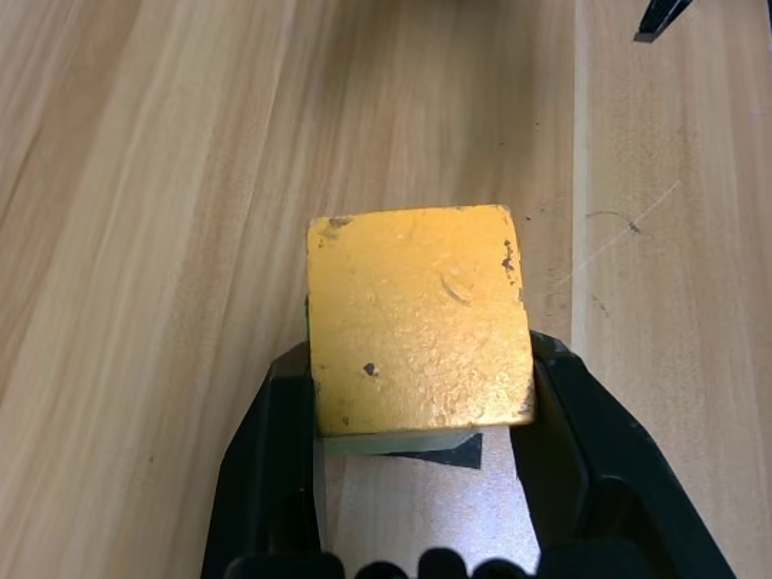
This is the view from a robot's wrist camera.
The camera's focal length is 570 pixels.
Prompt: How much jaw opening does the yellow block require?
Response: approx. 1.6 inches

